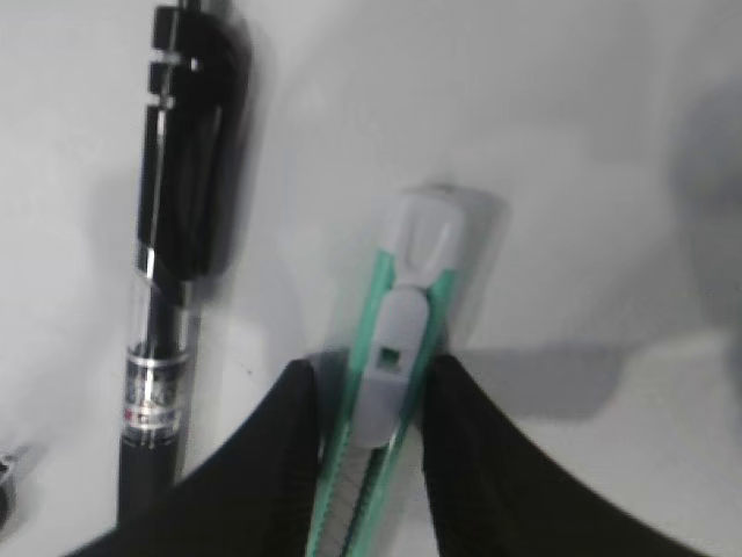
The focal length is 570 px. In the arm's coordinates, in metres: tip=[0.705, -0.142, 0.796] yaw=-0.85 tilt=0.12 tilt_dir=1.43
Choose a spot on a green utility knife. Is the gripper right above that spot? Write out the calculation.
Green utility knife: pixel (388, 396)
Spot straight below the gripper: (368, 376)
Gap right in the picture ≈ 0.005 m
Gap up in the picture ≈ 0.005 m, after correcting for the viewing angle (in raw pixels, the point is below the landing spot)
Picture right, in the arm's axes = (cos(yaw), sin(yaw)) = (cos(-0.85), sin(-0.85)) = (0.660, -0.751)
Picture up, in the arm's axes = (-sin(yaw), cos(yaw)) = (0.751, 0.660)
Move = gap right * picture right + gap up * picture up = 0.005 * (0.660, -0.751) + 0.005 * (0.751, 0.660) = (0.007, 0.000) m
New position = tip + move = (0.705, -0.142) + (0.007, 0.000) = (0.712, -0.142) m
Distance to move = sqrt(0.007^2 + 0.000^2) = 0.007 m
Lined up (within 0.02 m)? 0.007 < 0.02, so yes
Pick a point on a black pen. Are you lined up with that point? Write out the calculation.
Black pen: pixel (174, 266)
Spot straight below the gripper: (368, 376)
Gap right in the picture ≈ -0.035 m
Gap up in the picture ≈ 0.027 m
Picture right, in the arm's axes = (cos(yaw), sin(yaw)) = (cos(-0.85), sin(-0.85)) = (0.660, -0.751)
Picture up, in the arm's axes = (-sin(yaw), cos(yaw)) = (0.751, 0.660)
Move = gap right * picture right + gap up * picture up = -0.035 * (0.660, -0.751) + 0.027 * (0.751, 0.660) = (-0.003, 0.044) m
New position = tip + move = (0.705, -0.142) + (-0.003, 0.044) = (0.702, -0.098) m
Distance to move = sqrt((-0.003)^2 + 0.044^2) = 0.044 m
Lined up (within 0.02 m)? 0.044 >= 0.02, so no
